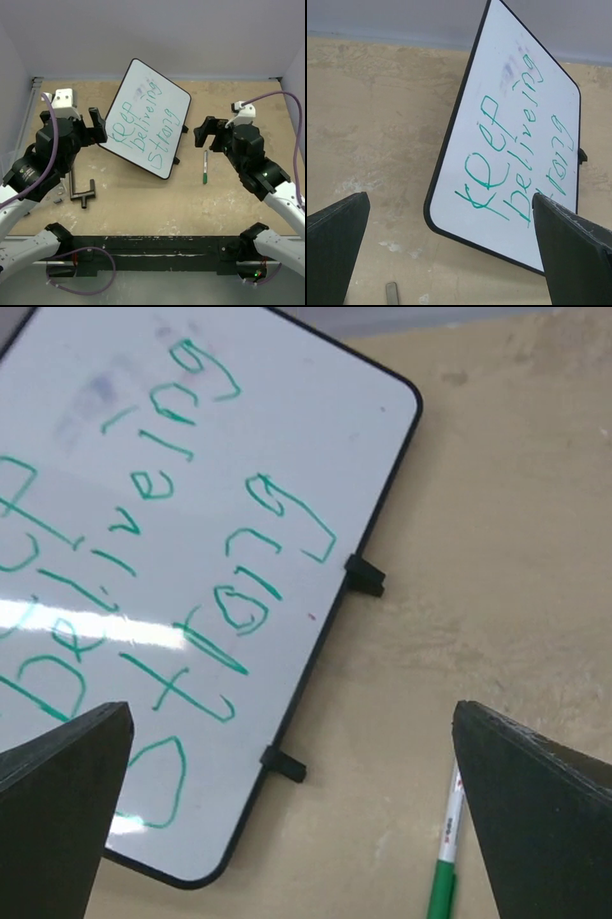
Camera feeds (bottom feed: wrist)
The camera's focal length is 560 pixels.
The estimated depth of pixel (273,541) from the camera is 40.4 centimeters.
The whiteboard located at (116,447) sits 39.4 centimeters from the camera.
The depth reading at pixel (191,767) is 36.0 centimeters.
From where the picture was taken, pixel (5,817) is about 8.5 centimeters away.
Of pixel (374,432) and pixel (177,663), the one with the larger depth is pixel (374,432).
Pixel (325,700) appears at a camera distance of 41.1 centimeters.
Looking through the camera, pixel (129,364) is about 40.9 centimeters away.
